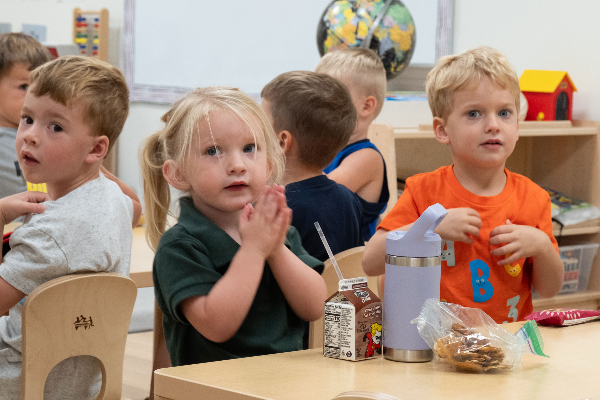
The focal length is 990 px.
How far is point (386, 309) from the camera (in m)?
1.266
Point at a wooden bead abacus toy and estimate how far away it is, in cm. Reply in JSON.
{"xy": [91, 32], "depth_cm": 473.6}
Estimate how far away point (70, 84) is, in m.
1.611
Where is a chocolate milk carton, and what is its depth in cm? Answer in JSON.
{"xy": [353, 322], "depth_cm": 124.1}
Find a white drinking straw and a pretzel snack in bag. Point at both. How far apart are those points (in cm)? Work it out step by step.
White drinking straw: at (329, 251), depth ≈ 130.7 cm
Pretzel snack in bag: at (474, 338), depth ≈ 121.4 cm
Difference in the image plane ≈ 20.3 cm
Depth difference = 130.7 − 121.4 = 9.3 cm
Distance = √(difference in the image plane² + depth difference²) = √(20.3² + 9.3²) = 22.3 cm
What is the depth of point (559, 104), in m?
2.998
